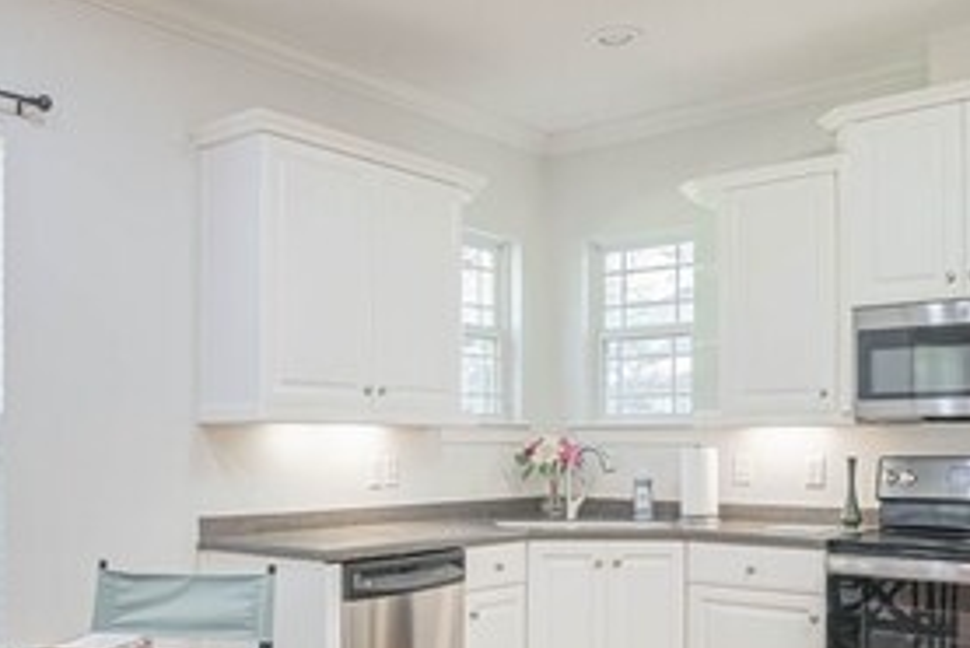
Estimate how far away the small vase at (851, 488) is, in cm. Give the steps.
Opposite edges: (851, 454), (851, 531)
Actual size ≈ 29.9 cm
Apparent size = 531 − 454 = 77 px
Focal length ≈ 1060 px
Depth = focal length × actual size / apparent size = 1060 × 29.9 / 77 = 411.6 cm
